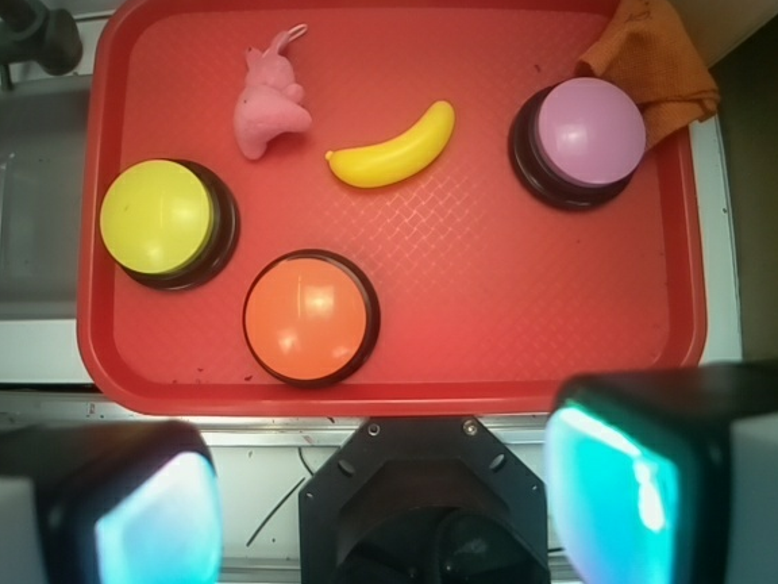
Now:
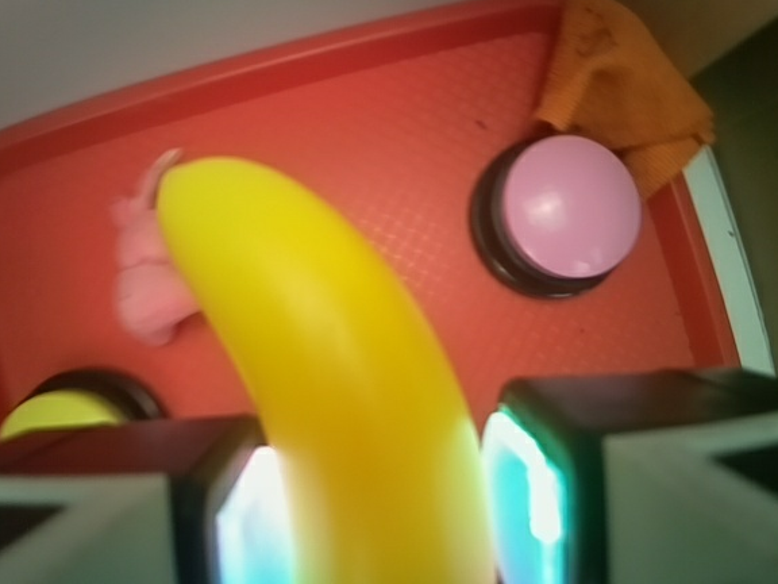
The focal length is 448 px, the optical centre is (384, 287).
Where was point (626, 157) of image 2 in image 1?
[644, 111]
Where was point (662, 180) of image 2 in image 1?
[668, 131]
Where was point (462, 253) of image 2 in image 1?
[499, 157]
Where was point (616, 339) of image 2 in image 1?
[606, 260]
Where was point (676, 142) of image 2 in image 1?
[683, 103]
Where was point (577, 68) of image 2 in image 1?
[618, 30]
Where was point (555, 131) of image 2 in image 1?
[592, 74]
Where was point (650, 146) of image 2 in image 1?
[663, 103]
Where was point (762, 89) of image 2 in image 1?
[765, 88]
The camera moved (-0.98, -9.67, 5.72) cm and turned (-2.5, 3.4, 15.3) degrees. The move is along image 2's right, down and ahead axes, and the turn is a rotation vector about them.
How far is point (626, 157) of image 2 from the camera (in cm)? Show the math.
Same point in image 1: (644, 111)
Lens distortion: too large to triangulate
Depth by eye ≈ 22.0 cm
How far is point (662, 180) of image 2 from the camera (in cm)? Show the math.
Same point in image 1: (668, 131)
Lens distortion: too large to triangulate
Depth by eye ≈ 21.2 cm
